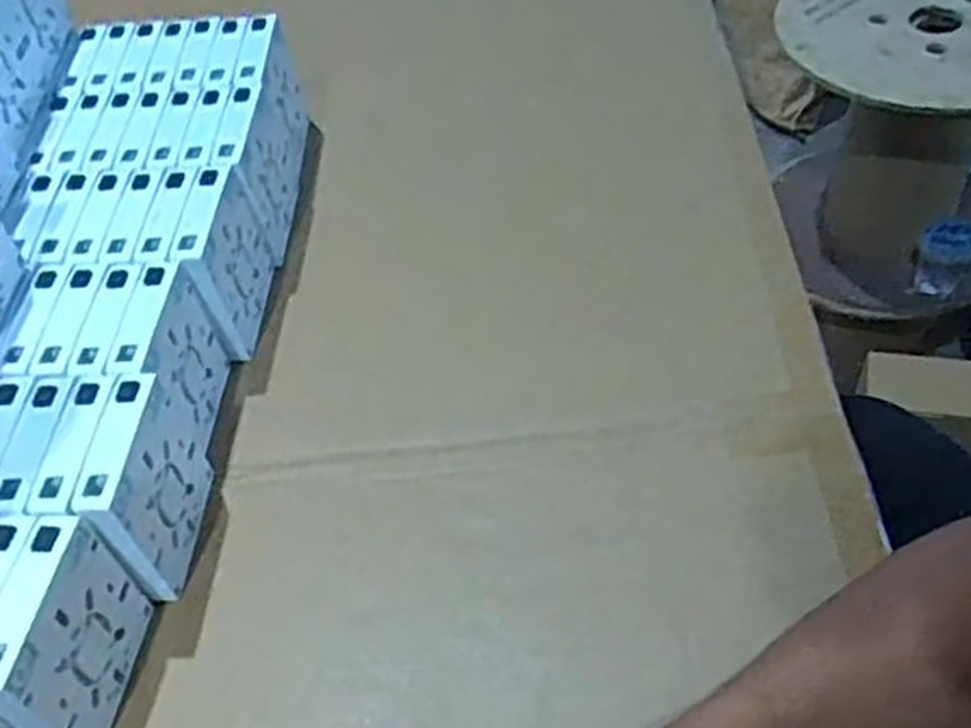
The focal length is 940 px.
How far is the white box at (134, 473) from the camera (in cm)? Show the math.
Opposite edges: (118, 375), (166, 600)
True span: about 11.9 cm
Span in the image = sqrt((166 - 118)^2 + (600 - 375)^2) = 230 px
Distance = focal length * true span / span in the image = 940 * 11.9 / 230 = 48.6 cm
